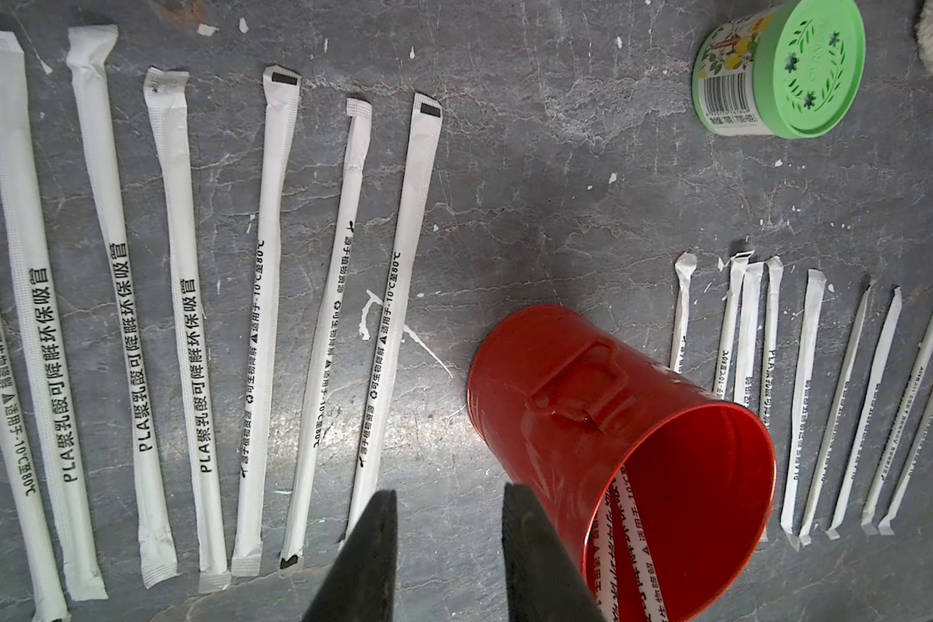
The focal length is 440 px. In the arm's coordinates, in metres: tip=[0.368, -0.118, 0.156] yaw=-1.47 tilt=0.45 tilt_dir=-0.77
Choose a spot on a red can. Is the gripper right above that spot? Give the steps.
Red can: pixel (577, 408)
Where the gripper would land: (356, 324)
Error right in the image ≈ 0.073 m
Error up in the image ≈ -0.015 m
Image right, in the arm's axes = (cos(yaw), sin(yaw)) = (cos(-1.47), sin(-1.47)) = (0.101, -0.995)
Image up, in the arm's axes = (-sin(yaw), cos(yaw)) = (0.995, 0.101)
Move = error right × image right + error up × image up = 0.073 × (0.101, -0.995) + (-0.015) × (0.995, 0.101) = (-0.008, -0.074) m
Goal = tip + move = (0.368, -0.118) + (-0.008, -0.074) = (0.360, -0.192) m
Length of the move = √((-0.008)² + (-0.074)²) = 0.074 m
Lined up (within 0.02 m)? 0.074 ≥ 0.02, so no
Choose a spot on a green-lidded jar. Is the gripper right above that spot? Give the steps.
Green-lidded jar: pixel (777, 70)
Where the gripper would land: (356, 324)
Error right in the image ≈ 0.203 m
Error up in the image ≈ 0.118 m
Image right, in the arm's axes = (cos(yaw), sin(yaw)) = (cos(-1.47), sin(-1.47)) = (0.101, -0.995)
Image up, in the arm's axes = (-sin(yaw), cos(yaw)) = (0.995, 0.101)
Move = error right × image right + error up × image up = 0.203 × (0.101, -0.995) + 0.118 × (0.995, 0.101) = (0.138, -0.190) m
Goal = tip + move = (0.368, -0.118) + (0.138, -0.190) = (0.506, -0.308) m
Length of the move = √(0.138² + (-0.190)²) = 0.235 m
Lined up (within 0.02 m)? 0.235 ≥ 0.02, so no
